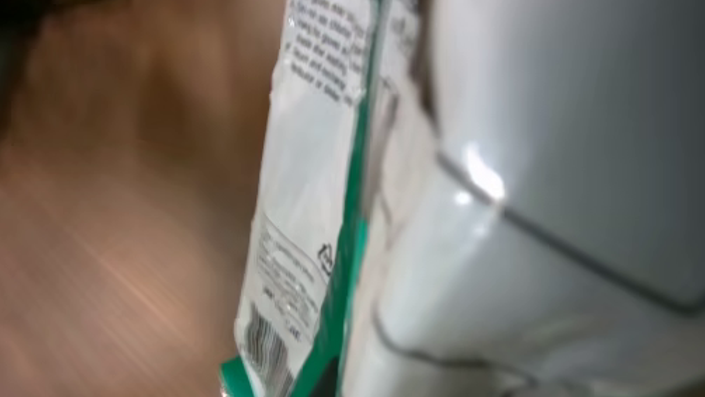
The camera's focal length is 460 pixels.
Looking through the camera, the spot at pixel (103,38) is about 34.8 cm away.
The spot at pixel (210,59) is at a depth of 30.6 cm.
The estimated depth of the spot at pixel (118,319) from the camera is 33.1 cm.
The camera's distance to the spot at pixel (13,128) comes out to 38.8 cm.
The z-distance from the camera to the spot at pixel (124,122) is 33.6 cm.
The spot at pixel (72,129) appears at a camera distance of 35.8 cm.
The distance between the lens and the spot at pixel (122,230) is 33.2 cm.
